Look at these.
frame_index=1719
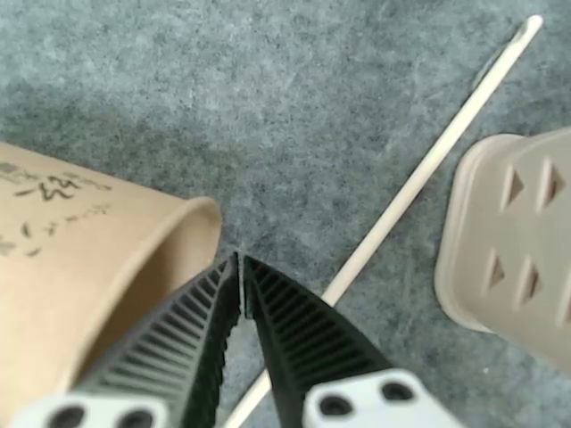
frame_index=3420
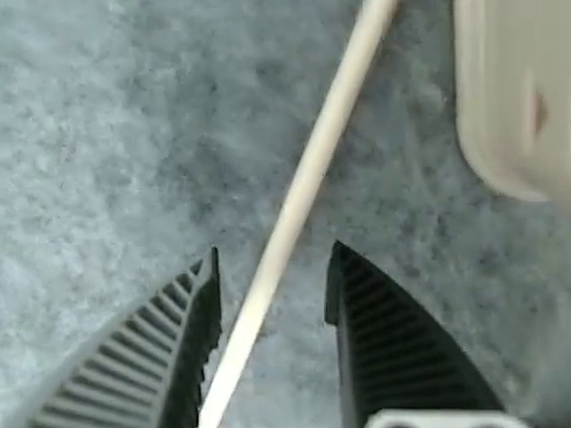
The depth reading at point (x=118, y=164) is 0.126 m.
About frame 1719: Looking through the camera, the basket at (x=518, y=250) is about 0.124 m away.
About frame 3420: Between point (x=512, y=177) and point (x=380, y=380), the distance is 0.057 m.
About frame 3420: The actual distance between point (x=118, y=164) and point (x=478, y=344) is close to 0.096 m.
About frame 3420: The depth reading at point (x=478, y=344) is 0.134 m.
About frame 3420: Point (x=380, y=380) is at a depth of 0.090 m.
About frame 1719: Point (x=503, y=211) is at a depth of 0.135 m.
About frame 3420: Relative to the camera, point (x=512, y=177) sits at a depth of 0.120 m.
